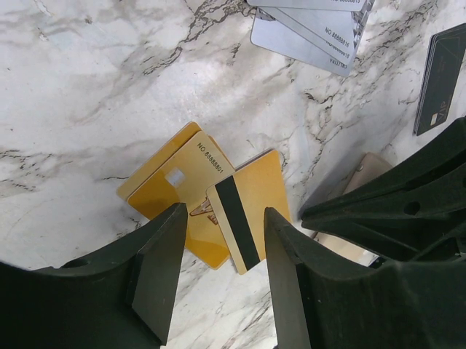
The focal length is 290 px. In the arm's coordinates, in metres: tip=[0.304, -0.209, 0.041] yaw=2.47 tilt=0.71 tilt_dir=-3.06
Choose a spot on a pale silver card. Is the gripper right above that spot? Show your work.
Pale silver card: at (271, 35)
Spot straight below the gripper: (202, 196)
Offset right in the picture ≈ 0.044 m
Offset up in the picture ≈ 0.086 m
Picture right, in the arm's axes = (cos(yaw), sin(yaw)) = (cos(2.47), sin(2.47)) = (-0.783, 0.622)
Picture up, in the arm's axes = (-sin(yaw), cos(yaw)) = (-0.622, -0.783)
Move = offset right × picture right + offset up × picture up = 0.044 × (-0.783, 0.622) + 0.086 × (-0.622, -0.783) = (-0.088, -0.040) m
New position = tip + move = (0.304, -0.209) + (-0.088, -0.040) = (0.216, -0.249) m
Length of the move = √((-0.088)² + (-0.040)²) = 0.097 m
Lined up (within 0.02 m)? 0.097 ≥ 0.02, so no
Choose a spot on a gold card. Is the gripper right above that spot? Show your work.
Gold card: at (240, 199)
Spot straight below the gripper: (202, 196)
Offset right in the picture ≈ 0.027 m
Offset up in the picture ≈ -0.009 m
Picture right, in the arm's axes = (cos(yaw), sin(yaw)) = (cos(2.47), sin(2.47)) = (-0.783, 0.622)
Picture up, in the arm's axes = (-sin(yaw), cos(yaw)) = (-0.622, -0.783)
Move = offset right × picture right + offset up × picture up = 0.027 × (-0.783, 0.622) + (-0.009) × (-0.622, -0.783) = (-0.016, 0.024) m
New position = tip + move = (0.304, -0.209) + (-0.016, 0.024) = (0.288, -0.185) m
Length of the move = √((-0.016)² + 0.024²) = 0.029 m
Lined up (within 0.02 m)? 0.029 ≥ 0.02, so no
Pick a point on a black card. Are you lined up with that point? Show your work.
Black card: at (447, 46)
Spot straight below the gripper: (202, 196)
Offset right in the picture ≈ 0.234 m
Offset up in the picture ≈ 0.083 m
Picture right, in the arm's axes = (cos(yaw), sin(yaw)) = (cos(2.47), sin(2.47)) = (-0.783, 0.622)
Picture up, in the arm's axes = (-sin(yaw), cos(yaw)) = (-0.622, -0.783)
Move = offset right × picture right + offset up × picture up = 0.234 × (-0.783, 0.622) + 0.083 × (-0.622, -0.783) = (-0.235, 0.081) m
New position = tip + move = (0.304, -0.209) + (-0.235, 0.081) = (0.069, -0.128) m
Length of the move = √((-0.235)² + 0.081²) = 0.249 m
Lined up (within 0.02 m)? 0.249 ≥ 0.02, so no
